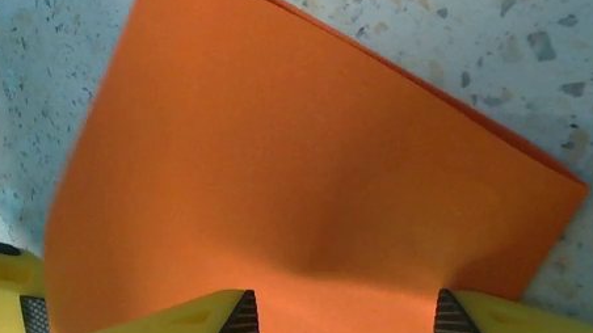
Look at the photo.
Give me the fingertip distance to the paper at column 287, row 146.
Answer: 34 mm
